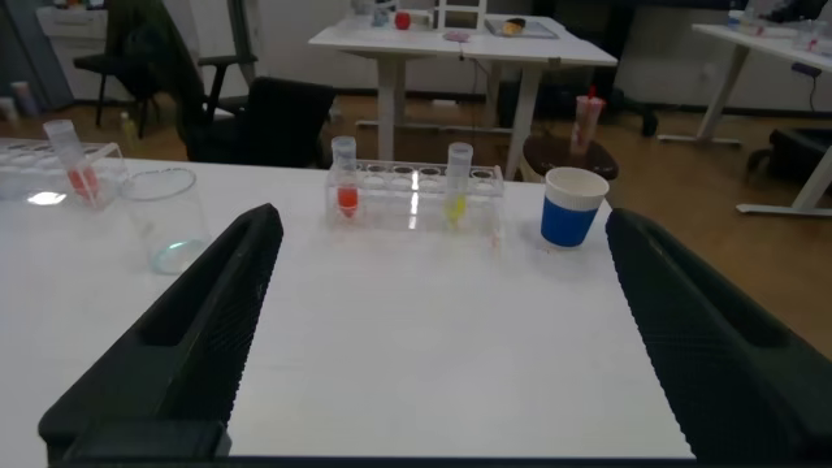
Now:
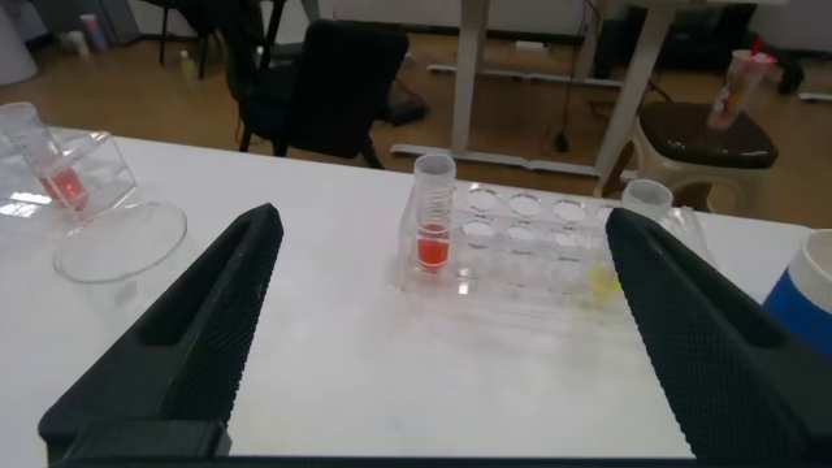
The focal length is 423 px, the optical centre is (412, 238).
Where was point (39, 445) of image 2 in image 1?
[99, 314]
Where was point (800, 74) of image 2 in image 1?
[655, 121]
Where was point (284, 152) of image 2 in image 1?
hidden
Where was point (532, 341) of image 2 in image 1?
[412, 247]
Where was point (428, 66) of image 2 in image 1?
[356, 122]
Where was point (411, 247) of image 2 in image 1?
[333, 197]
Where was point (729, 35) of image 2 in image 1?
[601, 92]
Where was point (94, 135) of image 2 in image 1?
[104, 146]
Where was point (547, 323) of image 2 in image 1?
[422, 239]
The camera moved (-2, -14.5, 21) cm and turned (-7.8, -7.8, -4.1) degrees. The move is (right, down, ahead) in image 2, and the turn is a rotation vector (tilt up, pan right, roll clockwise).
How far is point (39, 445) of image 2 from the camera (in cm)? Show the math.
In image 1: (99, 314)
Lens distortion: small
With the camera's turn undone = (99, 314) rotated by (7.8, 7.8, 4.1) degrees = (181, 233)
Parallax in y = 233 - 445 = -212 px
Pixels from centre = 233 - 238 = -5 px
Depth = (focal length · move down - pixels from centre · move ahead) / parallax = (423 · (-14.5) - (-5) · 21) / (-212) = (-6133.5 - (-105)) / (-212) = -6028.5 / (-212) = 28.4 cm
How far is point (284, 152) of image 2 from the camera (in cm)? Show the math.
In image 1: hidden, so can't triangulate
Depth ≈ 114.3 cm
